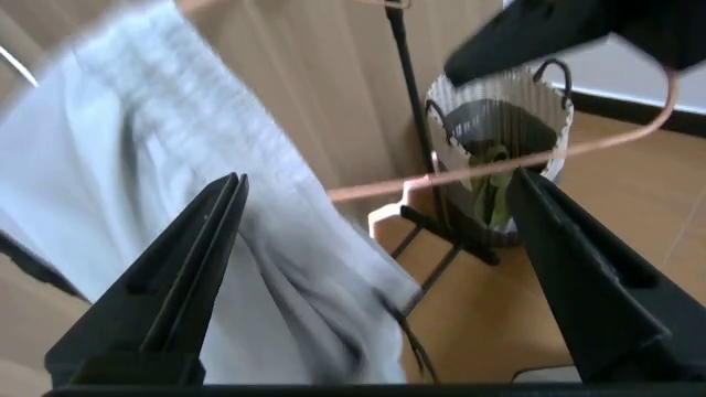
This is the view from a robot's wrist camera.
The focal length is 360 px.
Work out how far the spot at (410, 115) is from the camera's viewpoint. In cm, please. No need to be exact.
112

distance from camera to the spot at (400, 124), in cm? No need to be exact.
111

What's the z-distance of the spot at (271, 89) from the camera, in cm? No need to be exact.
79

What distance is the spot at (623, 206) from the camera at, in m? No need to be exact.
1.15

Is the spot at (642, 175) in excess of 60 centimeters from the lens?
yes

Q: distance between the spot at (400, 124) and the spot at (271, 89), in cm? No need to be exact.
46

